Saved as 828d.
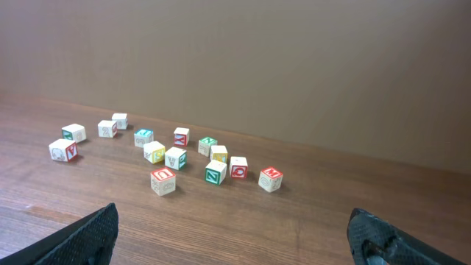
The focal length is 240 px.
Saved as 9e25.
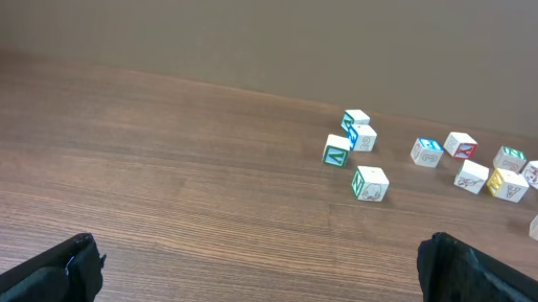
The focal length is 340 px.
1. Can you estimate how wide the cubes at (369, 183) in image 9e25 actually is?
41 mm
